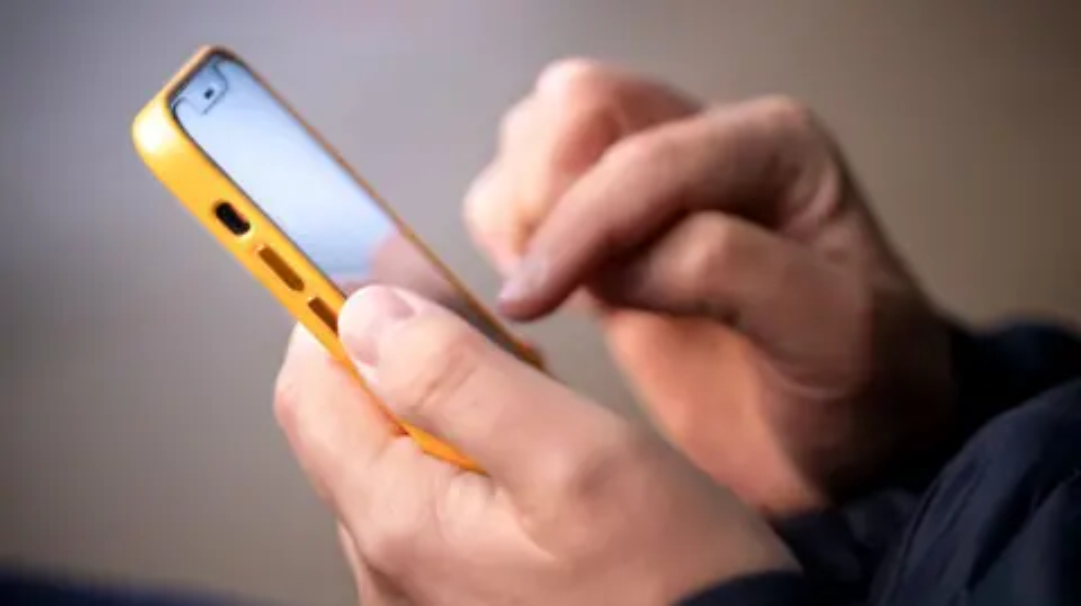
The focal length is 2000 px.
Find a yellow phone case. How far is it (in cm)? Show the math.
Location: (264, 233)
Edges: (147, 107), (476, 467)
Span in pixels = √((476 - 147)² + (467 - 107)²) = 488 px
Physical span ≈ 12.2 cm
Distance from the camera = focal length × physical span / span in pixels = 2000 × 12.2 / 488 = 50.0 cm
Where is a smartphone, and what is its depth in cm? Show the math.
Location: (291, 206)
Edges: (165, 88), (539, 363)
Span in pixels = √((539 - 165)² + (363 - 88)²) = 464 px
Physical span ≈ 12.0 cm
Distance from the camera = focal length × physical span / span in pixels = 2000 × 12.0 / 464 = 51.7 cm
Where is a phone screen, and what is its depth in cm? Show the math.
Location: (309, 188)
Edges: (188, 84), (516, 350)
Span in pixels = √((516 - 188)² + (350 - 84)²) = 422 px
Physical span ≈ 11.3 cm
Distance from the camera = focal length × physical span / span in pixels = 2000 × 11.3 / 422 = 53.6 cm
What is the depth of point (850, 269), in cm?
61.1
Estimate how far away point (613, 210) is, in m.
0.577
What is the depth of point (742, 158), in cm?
60.4
